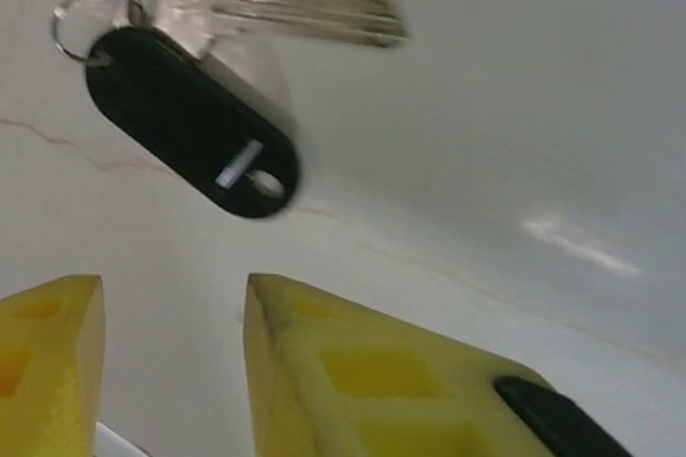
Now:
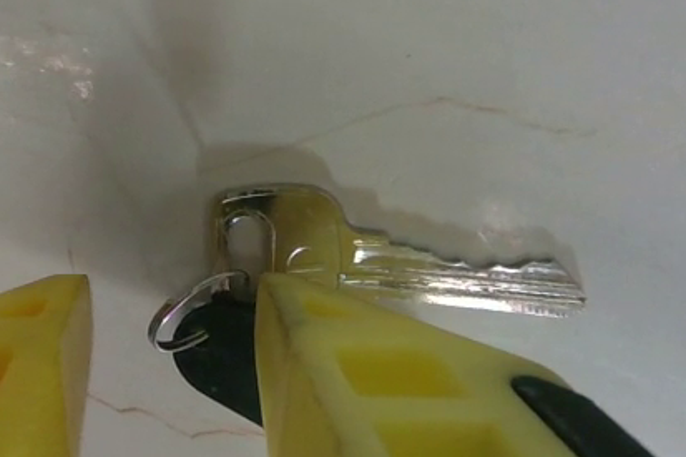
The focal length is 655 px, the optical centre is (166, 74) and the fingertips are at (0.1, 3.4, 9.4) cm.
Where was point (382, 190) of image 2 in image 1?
out of view
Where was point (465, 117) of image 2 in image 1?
out of view
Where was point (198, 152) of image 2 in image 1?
out of view
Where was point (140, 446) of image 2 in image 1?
[65, 176]
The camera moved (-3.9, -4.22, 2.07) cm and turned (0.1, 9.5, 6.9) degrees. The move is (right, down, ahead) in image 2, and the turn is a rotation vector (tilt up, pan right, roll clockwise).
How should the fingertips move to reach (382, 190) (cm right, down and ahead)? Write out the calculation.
Same point in image 1: out of view, so can't triangulate
Depth ≈ 9.4 cm
Right of the camera = (x - centre x) * depth / focal length = (382 - 166) * 9.4 / 655 = 3.1 cm
Down from the camera = (y - centre y) * depth / focal length = (190 - 74) * 9.4 / 655 = 1.7 cm
Offset = (right, down, depth) - fingertips = (3.1, 1.7, 9.4) - (0.1, 3.4, 9.4) = (3.0, -1.7, 0.0) cm
Is that point where the fingertips would close? maybe
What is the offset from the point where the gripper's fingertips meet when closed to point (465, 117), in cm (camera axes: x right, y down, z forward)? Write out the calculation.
Same point in image 1: out of view, so can't triangulate
Depth ≈ 8.8 cm
Right of the camera = (x - centre x) * depth / focal length = (465 - 166) * 8.8 / 655 = 4.0 cm
Down from the camera = (y - centre y) * depth / focal length = (117 - 74) * 8.8 / 655 = 0.6 cm
Offset = (right, down, depth) - fingertips = (4.0, 0.6, 8.8) - (0.1, 3.4, 9.4) = (3.9, -2.8, -0.6) cm
Is that point where the fingertips would close? no
